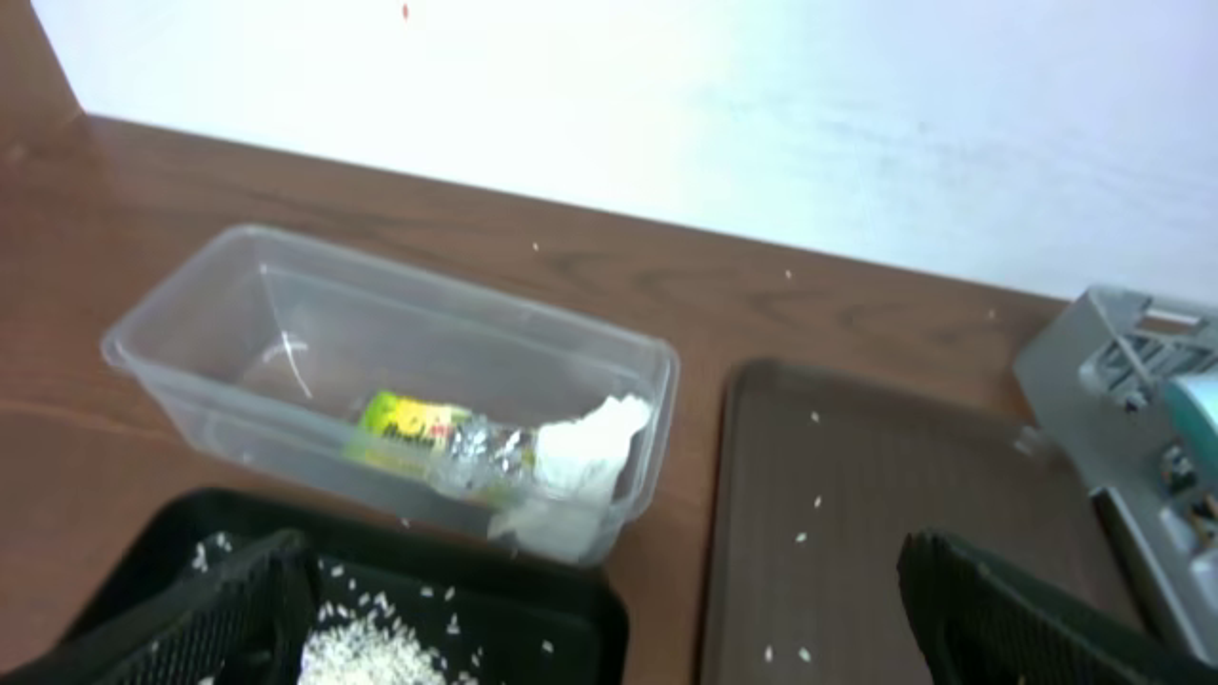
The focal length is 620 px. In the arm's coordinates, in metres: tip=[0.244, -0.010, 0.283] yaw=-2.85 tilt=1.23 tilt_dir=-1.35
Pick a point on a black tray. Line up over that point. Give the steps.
Black tray: at (530, 606)
Going straight down, the gripper lands: below the image
Error right in the image ≈ 0.004 m
Error up in the image ≈ 0.105 m
Image right, in the arm's axes = (cos(yaw), sin(yaw)) = (cos(-2.85), sin(-2.85)) = (-0.958, -0.287)
Image up, in the arm's axes = (-sin(yaw), cos(yaw)) = (0.287, -0.958)
Move = error right × image right + error up × image up = 0.004 × (-0.958, -0.287) + 0.105 × (0.287, -0.958) = (0.026, -0.102) m
Goal = tip + move = (0.244, -0.010) + (0.026, -0.102) = (0.270, -0.112) m
Length of the move = √(0.026² + (-0.102)²) = 0.105 m
Lined up already (within 0.02 m)? 0.105 ≥ 0.02, so no
